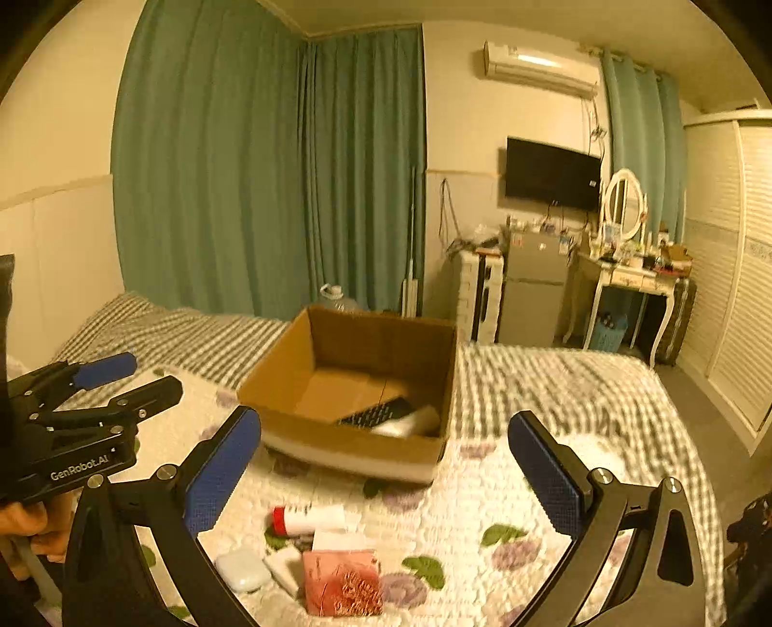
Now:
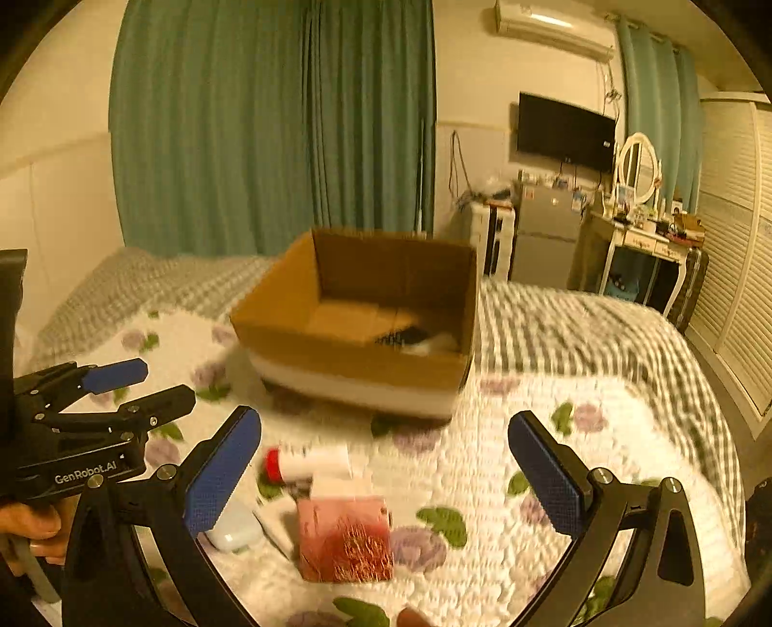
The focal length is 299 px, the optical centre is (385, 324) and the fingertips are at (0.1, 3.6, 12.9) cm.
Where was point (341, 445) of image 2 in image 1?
[337, 504]
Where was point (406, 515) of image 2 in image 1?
[393, 563]
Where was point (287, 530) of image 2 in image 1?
[293, 575]
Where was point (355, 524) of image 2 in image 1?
[351, 571]
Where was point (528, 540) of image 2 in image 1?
[497, 584]
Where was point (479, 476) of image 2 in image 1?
[456, 530]
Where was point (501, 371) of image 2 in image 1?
[480, 437]
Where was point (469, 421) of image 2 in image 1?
[449, 483]
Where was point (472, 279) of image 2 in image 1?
[452, 358]
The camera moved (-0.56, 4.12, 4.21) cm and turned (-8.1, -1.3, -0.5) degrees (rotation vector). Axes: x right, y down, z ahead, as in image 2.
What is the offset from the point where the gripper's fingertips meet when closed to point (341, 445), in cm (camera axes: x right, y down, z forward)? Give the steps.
Match in image 1: (337, 504)
Lens distortion: too large to triangulate
Estimated depth ~ 25.1 cm
Right of the camera ~ -3.9 cm
Down from the camera ~ 10.9 cm
From the fingertips = (right, down, depth) - fingertips = (-3.9, 10.9, 25.1) - (0.1, 3.6, 12.9) = (-4.0, 7.3, 12.2) cm
Is that point where the fingertips would close? no
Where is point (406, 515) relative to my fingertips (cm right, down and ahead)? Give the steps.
Match in image 1: (393, 563)
Lens distortion: too large to triangulate
Estimated depth ~ 20.8 cm
Right of the camera ~ 1.7 cm
Down from the camera ~ 15.7 cm
From the fingertips = (right, down, depth) - fingertips = (1.7, 15.7, 20.8) - (0.1, 3.6, 12.9) = (1.6, 12.1, 7.9) cm
Is that point where the fingertips would close? no
